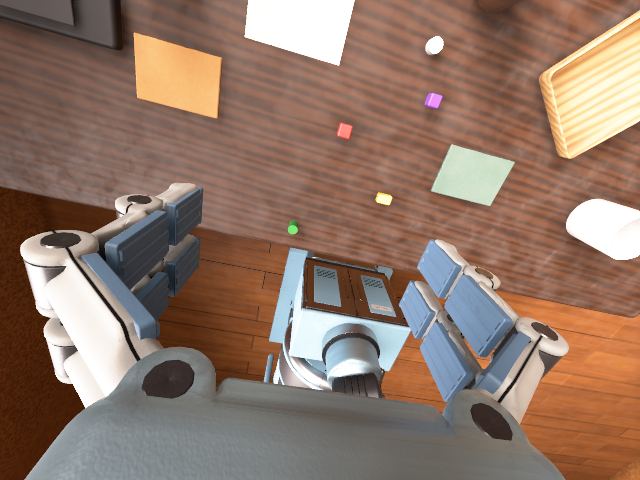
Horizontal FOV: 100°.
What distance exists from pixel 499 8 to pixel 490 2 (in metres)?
0.017

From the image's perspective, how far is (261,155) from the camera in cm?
48.9

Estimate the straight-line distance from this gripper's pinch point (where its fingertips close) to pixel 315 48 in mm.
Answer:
406

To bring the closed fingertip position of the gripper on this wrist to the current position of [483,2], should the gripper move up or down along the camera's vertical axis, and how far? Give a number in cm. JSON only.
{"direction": "up", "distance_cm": 34.2}

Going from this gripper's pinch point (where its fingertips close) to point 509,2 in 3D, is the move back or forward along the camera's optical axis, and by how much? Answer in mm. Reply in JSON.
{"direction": "forward", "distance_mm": 204}

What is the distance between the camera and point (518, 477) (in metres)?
0.044

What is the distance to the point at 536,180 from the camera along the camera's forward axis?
520 mm

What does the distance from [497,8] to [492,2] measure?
15 millimetres

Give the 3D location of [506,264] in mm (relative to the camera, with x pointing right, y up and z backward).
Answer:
(424, -56, -609)

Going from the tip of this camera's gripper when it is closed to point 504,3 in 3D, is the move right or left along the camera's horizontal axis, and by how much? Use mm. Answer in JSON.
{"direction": "right", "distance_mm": 250}

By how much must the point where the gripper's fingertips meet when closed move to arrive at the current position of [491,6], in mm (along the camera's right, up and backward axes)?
(244, 334, -226)

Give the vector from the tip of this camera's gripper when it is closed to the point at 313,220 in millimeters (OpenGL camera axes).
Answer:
(-9, 47, -402)

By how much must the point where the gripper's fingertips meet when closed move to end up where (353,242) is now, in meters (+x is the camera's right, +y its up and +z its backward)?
(0.076, 0.002, -0.427)

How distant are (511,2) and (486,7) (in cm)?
3.9

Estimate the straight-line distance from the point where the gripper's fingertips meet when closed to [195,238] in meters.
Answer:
0.062

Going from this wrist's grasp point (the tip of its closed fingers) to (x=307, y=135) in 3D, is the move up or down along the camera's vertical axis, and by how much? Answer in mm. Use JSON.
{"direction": "up", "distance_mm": 192}

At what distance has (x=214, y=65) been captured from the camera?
1.377 feet

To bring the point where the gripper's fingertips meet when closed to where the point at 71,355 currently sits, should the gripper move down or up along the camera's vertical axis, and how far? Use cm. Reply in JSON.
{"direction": "down", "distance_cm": 2.7}

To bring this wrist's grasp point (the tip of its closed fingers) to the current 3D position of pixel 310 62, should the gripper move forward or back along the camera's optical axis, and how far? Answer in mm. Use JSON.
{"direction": "forward", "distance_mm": 277}

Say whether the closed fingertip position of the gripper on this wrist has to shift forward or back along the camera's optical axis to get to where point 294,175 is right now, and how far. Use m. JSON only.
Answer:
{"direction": "forward", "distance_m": 0.358}
